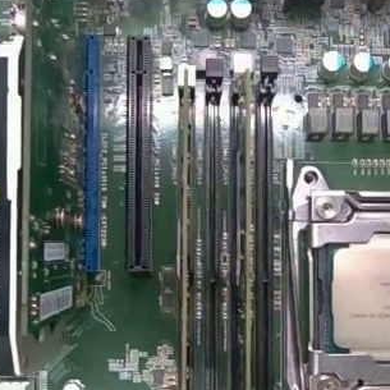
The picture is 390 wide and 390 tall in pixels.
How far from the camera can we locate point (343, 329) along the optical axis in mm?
188

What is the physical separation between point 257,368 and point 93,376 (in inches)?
2.50

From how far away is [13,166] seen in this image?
0.133 m

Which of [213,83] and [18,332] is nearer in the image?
[18,332]

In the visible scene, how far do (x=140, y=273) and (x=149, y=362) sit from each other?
0.115ft

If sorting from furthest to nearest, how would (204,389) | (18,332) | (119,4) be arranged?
(119,4)
(204,389)
(18,332)

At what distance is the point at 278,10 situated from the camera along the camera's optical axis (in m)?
0.210

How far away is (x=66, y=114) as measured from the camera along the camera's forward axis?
16.6cm

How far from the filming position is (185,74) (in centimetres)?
18.0

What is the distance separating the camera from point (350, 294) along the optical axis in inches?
7.47

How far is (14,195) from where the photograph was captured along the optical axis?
5.19 inches

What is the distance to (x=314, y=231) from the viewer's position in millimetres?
193

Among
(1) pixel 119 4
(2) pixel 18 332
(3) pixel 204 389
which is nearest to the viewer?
(2) pixel 18 332

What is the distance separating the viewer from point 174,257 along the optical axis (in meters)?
0.198

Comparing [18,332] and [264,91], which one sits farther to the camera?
[264,91]

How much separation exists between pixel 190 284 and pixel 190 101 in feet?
0.229

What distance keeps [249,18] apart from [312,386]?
0.146 m

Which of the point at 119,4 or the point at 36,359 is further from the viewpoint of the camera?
the point at 119,4

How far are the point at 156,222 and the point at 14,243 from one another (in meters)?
0.076

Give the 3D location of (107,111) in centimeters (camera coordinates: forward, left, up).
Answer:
(20.5, 3.4, 3.2)

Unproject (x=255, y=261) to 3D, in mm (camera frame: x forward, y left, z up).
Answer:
(197, -24, -26)

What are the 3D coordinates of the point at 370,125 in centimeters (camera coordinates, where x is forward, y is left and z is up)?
(19.8, -6.9, 2.7)
